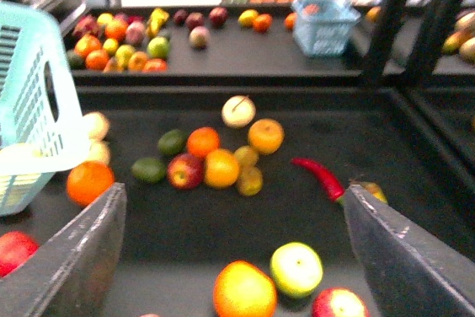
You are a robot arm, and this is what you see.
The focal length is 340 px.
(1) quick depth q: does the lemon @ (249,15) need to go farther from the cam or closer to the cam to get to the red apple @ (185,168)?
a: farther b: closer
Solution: b
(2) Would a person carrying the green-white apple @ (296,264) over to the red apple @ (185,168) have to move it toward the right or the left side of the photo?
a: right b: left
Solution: b
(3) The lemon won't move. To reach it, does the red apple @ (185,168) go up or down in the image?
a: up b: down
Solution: a
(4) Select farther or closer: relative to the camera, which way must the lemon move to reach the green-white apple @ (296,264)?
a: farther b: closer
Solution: b
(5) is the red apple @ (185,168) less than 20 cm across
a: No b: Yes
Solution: b
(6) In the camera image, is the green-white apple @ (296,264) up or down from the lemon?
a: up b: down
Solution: b
